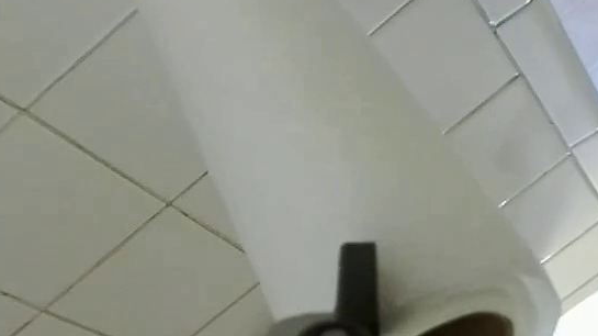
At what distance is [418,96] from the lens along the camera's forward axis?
516 millimetres

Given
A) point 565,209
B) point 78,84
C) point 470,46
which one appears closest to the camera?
point 78,84

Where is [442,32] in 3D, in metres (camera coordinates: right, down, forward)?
(0.088, -0.082, 0.486)

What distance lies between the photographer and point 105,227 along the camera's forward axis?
50.0 cm

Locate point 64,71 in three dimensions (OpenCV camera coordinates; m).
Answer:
(-0.118, -0.048, 0.422)

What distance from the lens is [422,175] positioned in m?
0.183

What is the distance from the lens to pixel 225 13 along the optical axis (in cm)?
23.5

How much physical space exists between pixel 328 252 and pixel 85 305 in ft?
1.312

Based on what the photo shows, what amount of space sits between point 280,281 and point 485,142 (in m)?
0.410

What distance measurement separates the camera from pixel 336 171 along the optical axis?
7.24 inches

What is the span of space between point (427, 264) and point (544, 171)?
1.566 feet

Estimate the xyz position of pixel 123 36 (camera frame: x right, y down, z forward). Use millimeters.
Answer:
(-88, -66, 421)

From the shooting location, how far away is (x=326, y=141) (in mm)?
191

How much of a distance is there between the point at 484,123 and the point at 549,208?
13.5 cm

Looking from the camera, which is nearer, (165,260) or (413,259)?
(413,259)

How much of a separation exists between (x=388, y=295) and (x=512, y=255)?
1.19 inches

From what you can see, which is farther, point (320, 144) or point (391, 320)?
point (320, 144)

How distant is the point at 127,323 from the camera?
56.4 cm

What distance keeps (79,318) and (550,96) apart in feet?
1.162

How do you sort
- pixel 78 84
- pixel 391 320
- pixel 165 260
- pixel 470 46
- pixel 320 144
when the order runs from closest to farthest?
1. pixel 391 320
2. pixel 320 144
3. pixel 78 84
4. pixel 470 46
5. pixel 165 260

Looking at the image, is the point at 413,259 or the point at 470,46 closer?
the point at 413,259

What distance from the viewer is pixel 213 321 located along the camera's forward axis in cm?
59.4

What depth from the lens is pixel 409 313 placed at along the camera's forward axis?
0.513 ft
